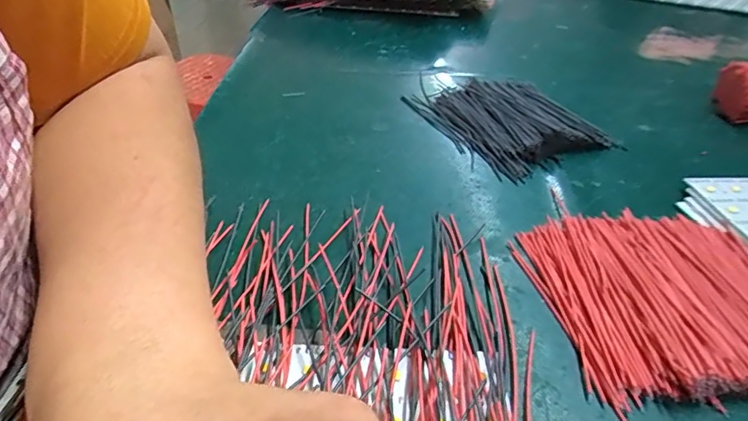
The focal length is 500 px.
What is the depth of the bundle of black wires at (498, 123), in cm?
43.8
